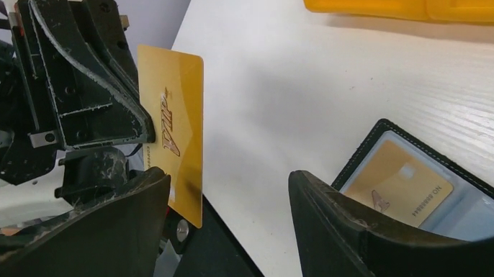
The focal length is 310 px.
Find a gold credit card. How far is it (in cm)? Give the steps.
Pixel: (397, 186)
Edge pixels: (365, 165), (431, 212)
Apparent span = √((431 − 365)² + (212 − 165)²) = 81 px
True span ≈ 5.4 cm
Depth = focal length × true span ÷ apparent span = 310 × 5.4 ÷ 81 = 20.7 cm
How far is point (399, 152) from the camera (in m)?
0.219
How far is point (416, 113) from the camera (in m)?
0.223
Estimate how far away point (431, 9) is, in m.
0.199
